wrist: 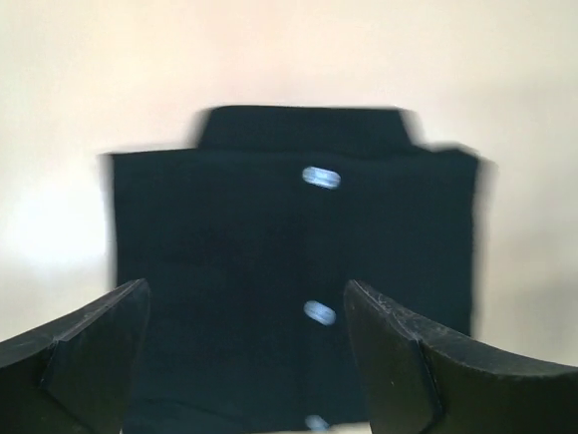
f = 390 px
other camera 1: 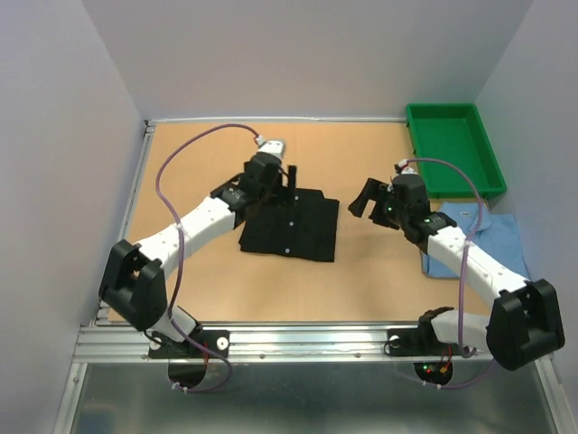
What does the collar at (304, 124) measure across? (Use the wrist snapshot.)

1.4 inches

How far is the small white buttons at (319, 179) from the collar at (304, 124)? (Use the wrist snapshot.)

1.8 inches

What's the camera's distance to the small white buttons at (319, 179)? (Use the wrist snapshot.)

11.5 inches

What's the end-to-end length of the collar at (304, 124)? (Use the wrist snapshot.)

6.6 inches

